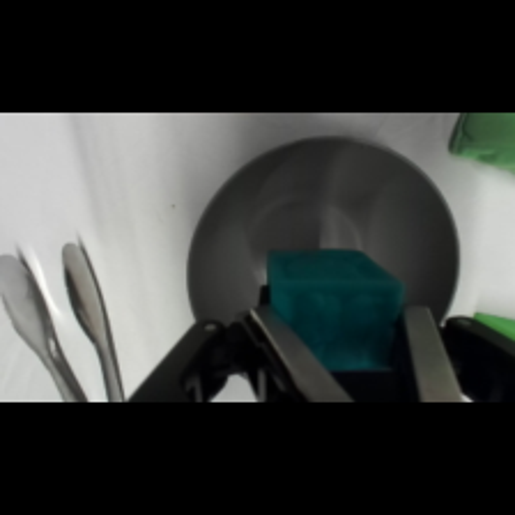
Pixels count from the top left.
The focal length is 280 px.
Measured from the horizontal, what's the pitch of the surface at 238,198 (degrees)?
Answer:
71
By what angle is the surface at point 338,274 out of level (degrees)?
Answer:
87
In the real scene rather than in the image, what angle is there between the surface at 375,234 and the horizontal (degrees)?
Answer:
44
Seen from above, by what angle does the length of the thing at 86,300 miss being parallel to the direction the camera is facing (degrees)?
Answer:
5
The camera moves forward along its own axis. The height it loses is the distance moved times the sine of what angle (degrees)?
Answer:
78
